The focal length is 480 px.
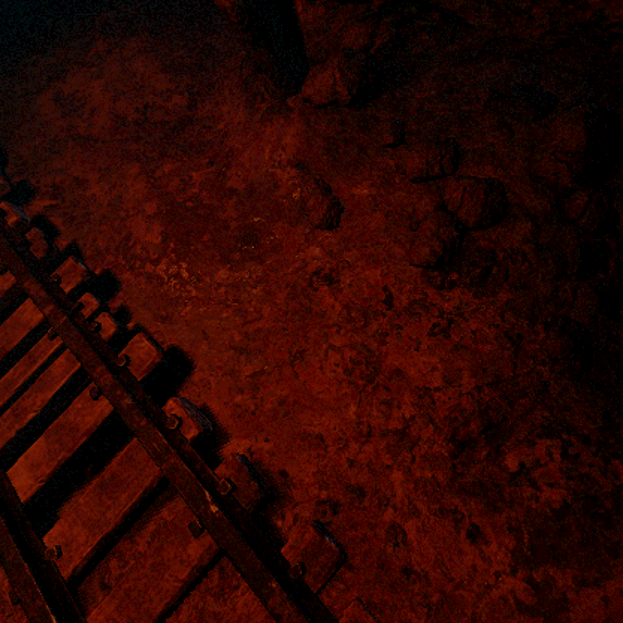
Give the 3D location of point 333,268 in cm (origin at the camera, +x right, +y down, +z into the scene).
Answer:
(12, -22, 241)

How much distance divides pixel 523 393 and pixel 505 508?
447mm

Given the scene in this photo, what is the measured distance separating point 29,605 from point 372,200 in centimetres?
227

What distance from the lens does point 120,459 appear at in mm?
2193

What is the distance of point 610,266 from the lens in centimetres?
193

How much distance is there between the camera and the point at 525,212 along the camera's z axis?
6.81 ft

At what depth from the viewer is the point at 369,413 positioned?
6.61ft

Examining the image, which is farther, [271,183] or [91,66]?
[91,66]

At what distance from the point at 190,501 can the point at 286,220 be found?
1.47 metres

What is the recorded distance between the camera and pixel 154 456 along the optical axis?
2031mm

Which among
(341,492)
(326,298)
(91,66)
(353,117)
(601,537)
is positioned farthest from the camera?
(91,66)

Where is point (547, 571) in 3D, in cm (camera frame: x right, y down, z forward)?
(77, 84, 149)

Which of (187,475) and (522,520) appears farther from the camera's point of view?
(187,475)

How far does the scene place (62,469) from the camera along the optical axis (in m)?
2.33

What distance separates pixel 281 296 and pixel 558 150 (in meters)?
1.45

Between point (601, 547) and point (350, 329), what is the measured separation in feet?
4.17

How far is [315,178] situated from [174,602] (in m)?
2.01

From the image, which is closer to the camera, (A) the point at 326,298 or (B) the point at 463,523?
(B) the point at 463,523

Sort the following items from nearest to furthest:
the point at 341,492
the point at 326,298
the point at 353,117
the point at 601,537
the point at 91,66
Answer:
1. the point at 601,537
2. the point at 341,492
3. the point at 326,298
4. the point at 353,117
5. the point at 91,66

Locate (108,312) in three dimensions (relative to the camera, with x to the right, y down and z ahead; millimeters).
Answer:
(-1033, 6, 2588)

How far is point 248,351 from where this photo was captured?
95.8 inches

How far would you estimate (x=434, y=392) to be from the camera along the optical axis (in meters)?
1.94

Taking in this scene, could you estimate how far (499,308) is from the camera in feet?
6.53
